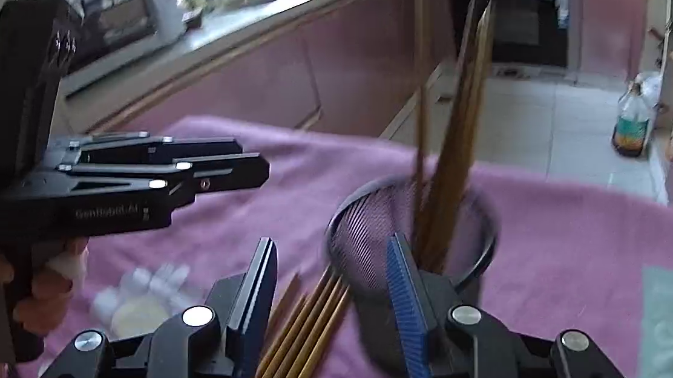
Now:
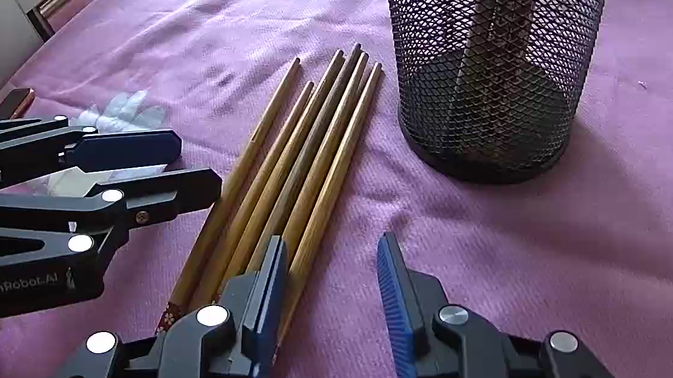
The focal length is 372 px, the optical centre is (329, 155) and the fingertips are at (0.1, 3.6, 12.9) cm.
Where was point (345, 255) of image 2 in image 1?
out of view
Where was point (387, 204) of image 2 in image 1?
out of view
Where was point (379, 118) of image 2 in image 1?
[344, 328]
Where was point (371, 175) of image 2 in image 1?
[333, 365]
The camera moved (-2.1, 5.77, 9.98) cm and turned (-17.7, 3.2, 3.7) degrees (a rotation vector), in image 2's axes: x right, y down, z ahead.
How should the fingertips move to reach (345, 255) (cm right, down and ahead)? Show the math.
Match in image 1: out of view, so can't triangulate
Depth by eye ≈ 13.0 cm
Right of the camera = (x − centre x) × depth ÷ focal length = (345 − 329) × 13.0 ÷ 372 = 0.6 cm
Down from the camera = (y − centre y) × depth ÷ focal length = (255 − 155) × 13.0 ÷ 372 = 3.5 cm
From the fingertips = (right, down, depth) − fingertips = (0.6, 3.5, 13.0) − (0.1, 3.6, 12.9) = (0.5, -0.1, 0.1) cm
Is that point where the fingertips would close? yes
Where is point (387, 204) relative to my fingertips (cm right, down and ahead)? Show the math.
Match in image 1: out of view, so can't triangulate
Depth by eye ≈ 14.0 cm
Right of the camera = (x − centre x) × depth ÷ focal length = (387 − 329) × 14.0 ÷ 372 = 2.2 cm
Down from the camera = (y − centre y) × depth ÷ focal length = (204 − 155) × 14.0 ÷ 372 = 1.8 cm
From the fingertips = (right, down, depth) − fingertips = (2.2, 1.8, 14.0) − (0.1, 3.6, 12.9) = (2.1, -1.8, 1.1) cm
Is that point where the fingertips would close? no
